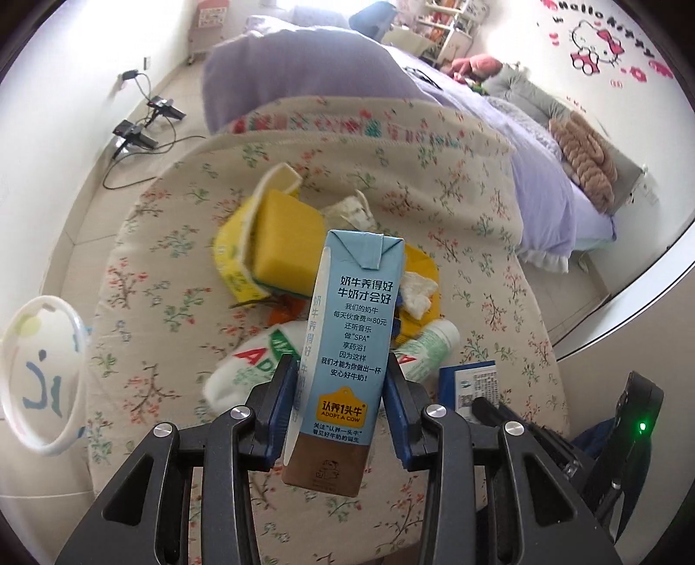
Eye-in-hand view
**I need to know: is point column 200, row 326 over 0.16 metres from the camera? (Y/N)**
Y.

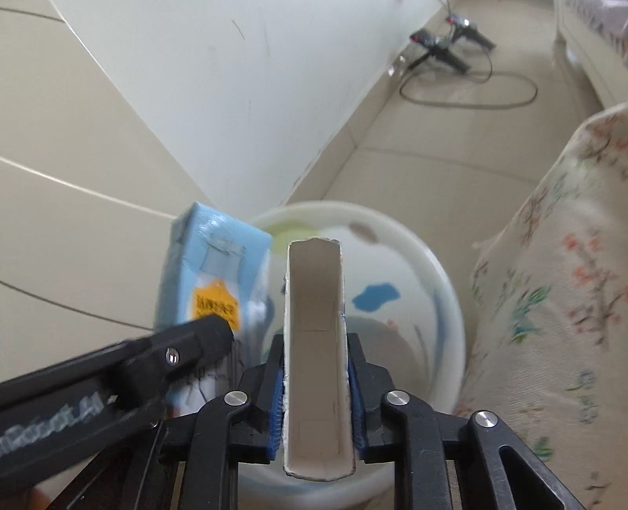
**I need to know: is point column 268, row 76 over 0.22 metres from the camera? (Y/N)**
Y.

